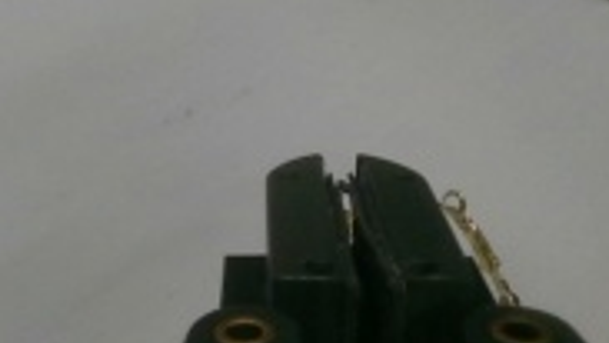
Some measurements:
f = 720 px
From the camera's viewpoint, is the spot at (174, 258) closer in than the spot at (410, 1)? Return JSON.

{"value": true}

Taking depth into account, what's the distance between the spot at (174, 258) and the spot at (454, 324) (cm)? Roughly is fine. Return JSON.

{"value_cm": 11}

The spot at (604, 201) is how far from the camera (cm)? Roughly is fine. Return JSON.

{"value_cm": 20}

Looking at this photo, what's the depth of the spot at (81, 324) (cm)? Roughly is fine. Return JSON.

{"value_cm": 17}

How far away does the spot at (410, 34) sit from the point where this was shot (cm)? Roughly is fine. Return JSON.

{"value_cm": 23}

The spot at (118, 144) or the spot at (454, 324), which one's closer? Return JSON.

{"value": "spot at (454, 324)"}

